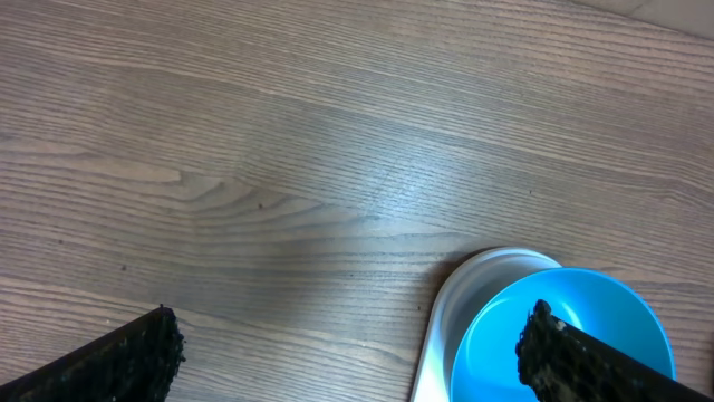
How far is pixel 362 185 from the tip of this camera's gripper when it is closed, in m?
0.25

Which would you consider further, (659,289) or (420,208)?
(659,289)

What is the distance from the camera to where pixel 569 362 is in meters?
0.08

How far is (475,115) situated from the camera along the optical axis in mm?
355

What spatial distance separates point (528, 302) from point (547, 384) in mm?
255

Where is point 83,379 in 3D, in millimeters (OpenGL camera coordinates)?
(-49, -31, -64)

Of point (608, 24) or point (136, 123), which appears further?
point (608, 24)

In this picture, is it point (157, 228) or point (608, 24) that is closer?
point (157, 228)

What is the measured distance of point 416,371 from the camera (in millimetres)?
335

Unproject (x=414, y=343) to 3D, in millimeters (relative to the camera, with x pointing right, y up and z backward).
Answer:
(54, -136, -349)

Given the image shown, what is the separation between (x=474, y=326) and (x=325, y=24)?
0.31m

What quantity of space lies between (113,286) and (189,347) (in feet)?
0.29

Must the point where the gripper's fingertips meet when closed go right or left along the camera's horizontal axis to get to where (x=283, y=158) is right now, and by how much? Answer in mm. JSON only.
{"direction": "left", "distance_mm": 69}

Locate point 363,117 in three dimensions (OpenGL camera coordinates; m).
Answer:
(0.004, 0.080, -0.345)

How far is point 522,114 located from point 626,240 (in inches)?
6.67

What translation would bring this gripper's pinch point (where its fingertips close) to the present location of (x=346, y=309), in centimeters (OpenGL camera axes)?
(-1.1, -6.8, -24.7)

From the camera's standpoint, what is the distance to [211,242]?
1.087 feet

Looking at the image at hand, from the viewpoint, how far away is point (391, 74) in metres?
0.35

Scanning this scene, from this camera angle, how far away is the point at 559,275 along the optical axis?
0.27 m

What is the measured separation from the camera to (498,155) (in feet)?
1.17

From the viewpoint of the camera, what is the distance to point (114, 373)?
72 mm

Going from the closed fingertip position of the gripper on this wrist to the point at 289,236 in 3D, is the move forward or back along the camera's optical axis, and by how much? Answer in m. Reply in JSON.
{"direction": "forward", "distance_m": 0.243}

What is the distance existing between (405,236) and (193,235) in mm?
197

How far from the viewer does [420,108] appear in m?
0.35
